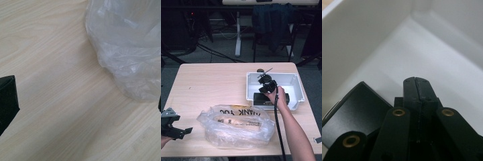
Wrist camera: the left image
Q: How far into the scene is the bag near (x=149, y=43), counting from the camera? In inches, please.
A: 9.0in
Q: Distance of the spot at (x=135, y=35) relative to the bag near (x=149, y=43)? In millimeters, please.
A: 26mm
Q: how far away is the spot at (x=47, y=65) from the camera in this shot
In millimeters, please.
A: 196mm
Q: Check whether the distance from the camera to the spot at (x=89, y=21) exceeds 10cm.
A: Yes
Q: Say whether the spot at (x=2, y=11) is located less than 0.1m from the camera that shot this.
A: No
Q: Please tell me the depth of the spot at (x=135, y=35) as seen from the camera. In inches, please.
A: 9.2in
